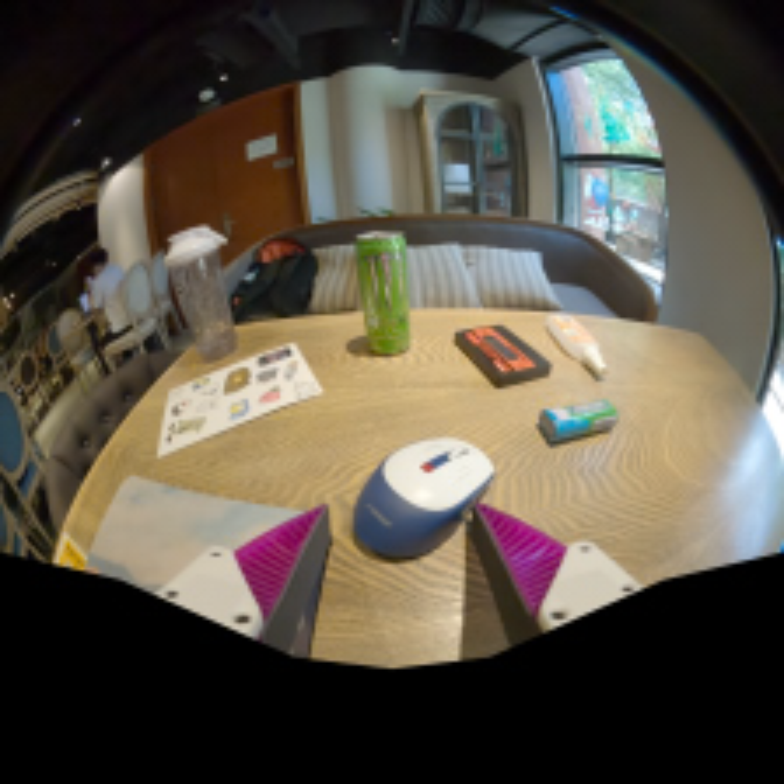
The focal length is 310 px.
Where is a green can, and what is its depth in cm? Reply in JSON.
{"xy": [383, 264], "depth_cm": 32.1}
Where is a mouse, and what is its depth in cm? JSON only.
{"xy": [421, 491], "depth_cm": 18.3}
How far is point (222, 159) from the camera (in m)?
1.967
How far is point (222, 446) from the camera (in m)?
0.277
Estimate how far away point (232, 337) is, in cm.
44.6
